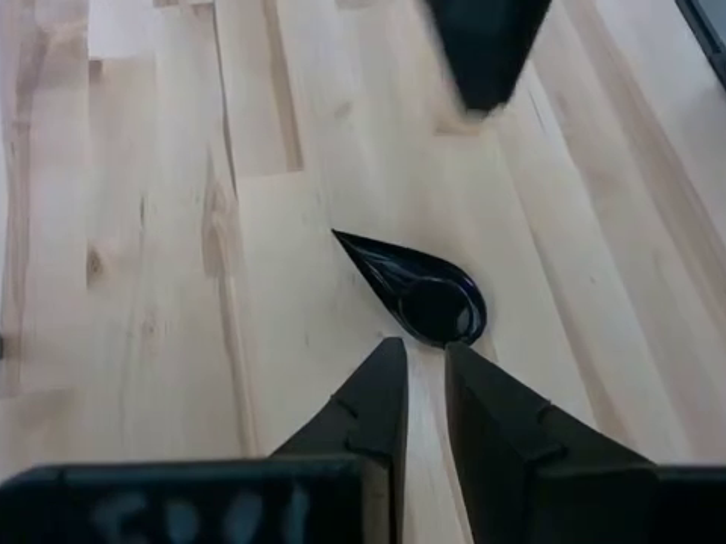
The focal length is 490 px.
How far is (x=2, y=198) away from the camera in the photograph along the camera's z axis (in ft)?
0.977

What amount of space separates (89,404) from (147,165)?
0.475 feet

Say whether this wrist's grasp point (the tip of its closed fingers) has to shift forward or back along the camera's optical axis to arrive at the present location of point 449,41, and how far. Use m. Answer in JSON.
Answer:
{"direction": "forward", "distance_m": 0.056}

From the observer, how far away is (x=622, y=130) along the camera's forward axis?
33.3 centimetres

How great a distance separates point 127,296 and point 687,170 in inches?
14.38

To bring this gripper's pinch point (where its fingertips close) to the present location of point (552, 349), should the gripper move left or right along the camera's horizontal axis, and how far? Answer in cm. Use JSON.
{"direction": "right", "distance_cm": 9.3}

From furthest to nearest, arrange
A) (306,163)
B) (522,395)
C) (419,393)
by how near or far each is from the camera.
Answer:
(306,163)
(419,393)
(522,395)

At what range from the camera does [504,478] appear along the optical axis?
0.067 m

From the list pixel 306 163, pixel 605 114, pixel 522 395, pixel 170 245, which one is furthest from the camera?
pixel 605 114

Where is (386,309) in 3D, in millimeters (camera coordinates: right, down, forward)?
(14, 21, 279)

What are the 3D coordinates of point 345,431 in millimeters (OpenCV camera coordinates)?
(-2, 21, 65)

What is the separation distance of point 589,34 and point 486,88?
0.866ft

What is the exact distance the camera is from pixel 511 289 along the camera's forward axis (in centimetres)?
28.6

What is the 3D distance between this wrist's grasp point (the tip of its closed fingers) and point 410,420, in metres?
0.159

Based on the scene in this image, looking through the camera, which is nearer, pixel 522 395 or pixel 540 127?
pixel 522 395

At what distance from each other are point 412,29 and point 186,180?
19.8cm

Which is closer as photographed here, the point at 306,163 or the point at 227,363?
the point at 227,363

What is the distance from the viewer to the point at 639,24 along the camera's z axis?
0.372 metres

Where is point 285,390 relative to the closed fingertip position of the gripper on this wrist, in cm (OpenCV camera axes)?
(-5.6, 4.3, 15.2)

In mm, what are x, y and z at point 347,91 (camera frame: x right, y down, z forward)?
(-10, -124, 337)

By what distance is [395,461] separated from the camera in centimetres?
6.6

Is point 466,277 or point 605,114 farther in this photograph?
point 605,114

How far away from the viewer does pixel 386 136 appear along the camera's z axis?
0.324 meters

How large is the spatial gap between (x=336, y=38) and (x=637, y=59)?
0.226 metres

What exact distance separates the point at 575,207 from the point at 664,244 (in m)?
0.060

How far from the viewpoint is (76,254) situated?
286 mm

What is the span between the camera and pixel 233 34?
1.159 feet
